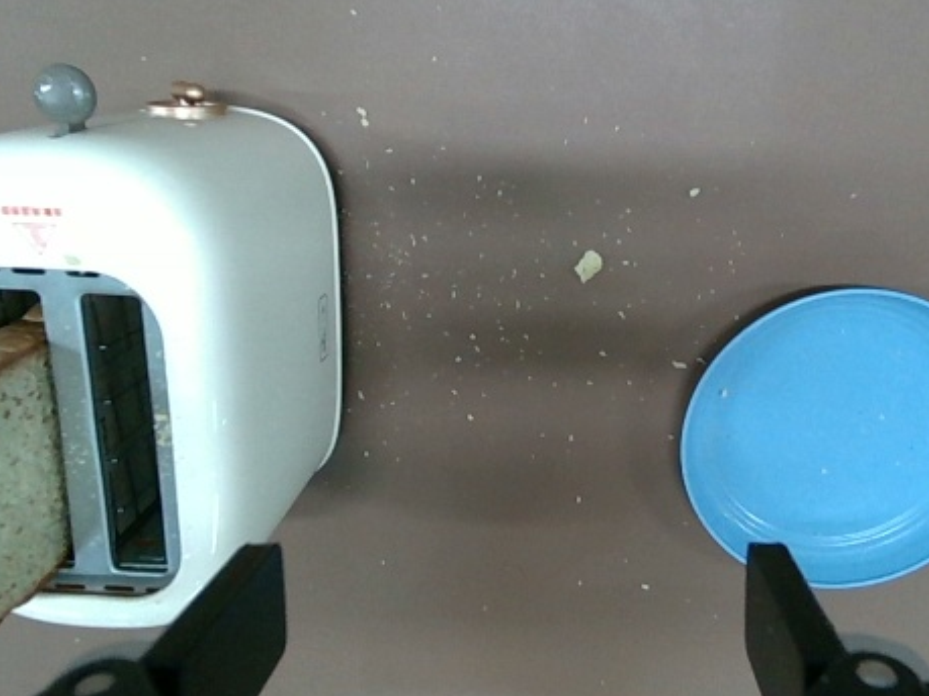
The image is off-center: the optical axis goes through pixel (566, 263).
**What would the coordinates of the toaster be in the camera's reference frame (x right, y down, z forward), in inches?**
(-6.1, -0.5, 12.0)

